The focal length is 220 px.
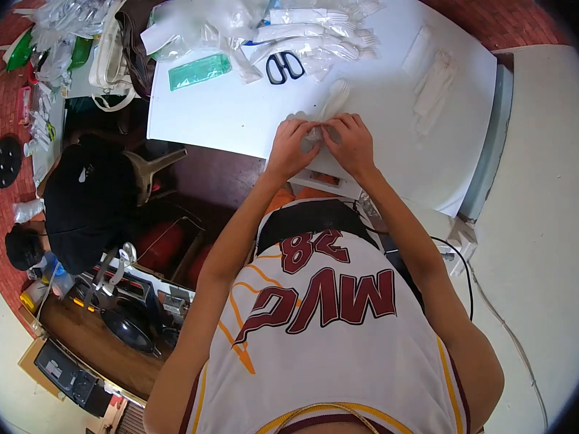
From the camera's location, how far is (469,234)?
1.673 feet

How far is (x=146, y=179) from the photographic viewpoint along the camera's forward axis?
1.006 m

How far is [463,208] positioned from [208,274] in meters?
0.740

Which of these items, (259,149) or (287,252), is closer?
(287,252)

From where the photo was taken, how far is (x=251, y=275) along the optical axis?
0.344 meters

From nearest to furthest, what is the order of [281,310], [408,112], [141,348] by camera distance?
1. [281,310]
2. [408,112]
3. [141,348]

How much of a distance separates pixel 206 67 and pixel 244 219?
14.74 inches

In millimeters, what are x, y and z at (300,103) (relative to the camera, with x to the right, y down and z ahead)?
(27, -255, 457)

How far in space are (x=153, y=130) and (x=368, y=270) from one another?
604mm

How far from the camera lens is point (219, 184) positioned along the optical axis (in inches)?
56.53

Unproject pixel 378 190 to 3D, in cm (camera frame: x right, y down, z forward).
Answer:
(17.6, -5.2, 41.6)

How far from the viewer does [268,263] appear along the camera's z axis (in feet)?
1.191

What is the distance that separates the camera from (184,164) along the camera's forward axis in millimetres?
1376

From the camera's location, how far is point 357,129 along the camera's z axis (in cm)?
41.4

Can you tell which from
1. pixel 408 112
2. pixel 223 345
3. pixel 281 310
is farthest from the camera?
pixel 408 112

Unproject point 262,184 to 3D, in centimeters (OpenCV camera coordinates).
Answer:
(-5.6, -6.9, 46.0)

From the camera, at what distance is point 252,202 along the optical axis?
439 millimetres

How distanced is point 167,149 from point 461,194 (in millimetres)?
1659

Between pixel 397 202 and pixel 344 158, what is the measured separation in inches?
5.49

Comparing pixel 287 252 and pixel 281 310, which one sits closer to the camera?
pixel 281 310

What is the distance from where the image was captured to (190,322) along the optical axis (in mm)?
284

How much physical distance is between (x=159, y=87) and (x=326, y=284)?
58.6cm
